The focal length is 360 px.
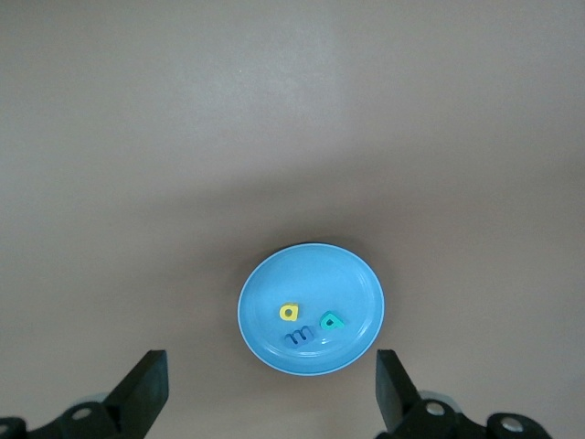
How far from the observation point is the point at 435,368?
54.1 cm

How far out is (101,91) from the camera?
41.1cm

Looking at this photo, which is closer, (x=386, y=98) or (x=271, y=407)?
(x=386, y=98)

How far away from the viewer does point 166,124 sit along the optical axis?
16.76 inches

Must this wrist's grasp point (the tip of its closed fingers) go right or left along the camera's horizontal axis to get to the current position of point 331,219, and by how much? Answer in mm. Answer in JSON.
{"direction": "right", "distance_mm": 58}

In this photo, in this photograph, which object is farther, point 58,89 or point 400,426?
point 58,89

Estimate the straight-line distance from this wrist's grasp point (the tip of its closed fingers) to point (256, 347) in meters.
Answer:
0.343

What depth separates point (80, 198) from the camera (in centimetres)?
44.1

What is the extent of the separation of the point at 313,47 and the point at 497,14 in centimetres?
22.5

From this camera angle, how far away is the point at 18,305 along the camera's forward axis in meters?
0.472

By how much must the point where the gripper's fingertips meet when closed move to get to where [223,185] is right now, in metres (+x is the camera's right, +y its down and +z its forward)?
(-0.081, -0.111, 0.285)

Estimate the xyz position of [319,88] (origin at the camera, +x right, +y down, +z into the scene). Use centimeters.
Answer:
(2.9, -16.3, 42.7)

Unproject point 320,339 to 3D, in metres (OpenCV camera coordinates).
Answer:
(0.036, 0.166, 0.506)

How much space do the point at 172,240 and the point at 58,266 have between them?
15.4 cm

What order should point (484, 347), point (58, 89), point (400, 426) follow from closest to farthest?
point (400, 426) → point (58, 89) → point (484, 347)

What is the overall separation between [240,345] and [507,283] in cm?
39.7

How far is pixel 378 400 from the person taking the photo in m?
0.142

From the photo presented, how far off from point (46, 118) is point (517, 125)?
1.915ft

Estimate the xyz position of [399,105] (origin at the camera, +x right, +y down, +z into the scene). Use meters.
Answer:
(0.130, -0.146, 0.438)

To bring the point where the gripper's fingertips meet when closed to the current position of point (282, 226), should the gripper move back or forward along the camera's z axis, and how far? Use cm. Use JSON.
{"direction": "forward", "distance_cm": 30.4}

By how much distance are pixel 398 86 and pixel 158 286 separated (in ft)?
1.324

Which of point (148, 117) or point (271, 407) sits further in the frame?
point (271, 407)

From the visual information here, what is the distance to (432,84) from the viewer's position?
435 millimetres

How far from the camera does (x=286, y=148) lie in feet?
1.453

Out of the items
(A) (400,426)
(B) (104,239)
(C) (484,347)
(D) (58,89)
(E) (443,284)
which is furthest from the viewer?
(C) (484,347)

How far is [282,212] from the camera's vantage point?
46.3 cm

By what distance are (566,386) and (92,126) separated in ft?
2.595
